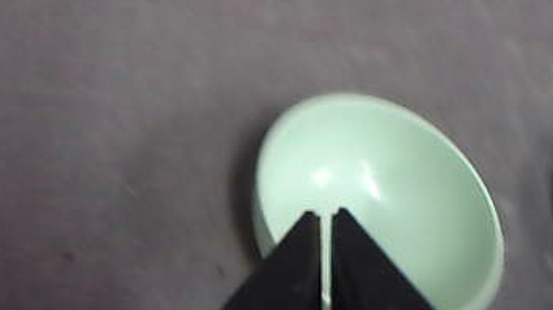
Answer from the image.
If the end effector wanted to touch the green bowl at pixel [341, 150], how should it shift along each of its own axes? right by 7 mm, down by 127 mm, forward by 269 mm
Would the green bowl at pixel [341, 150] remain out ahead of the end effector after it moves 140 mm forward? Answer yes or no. yes
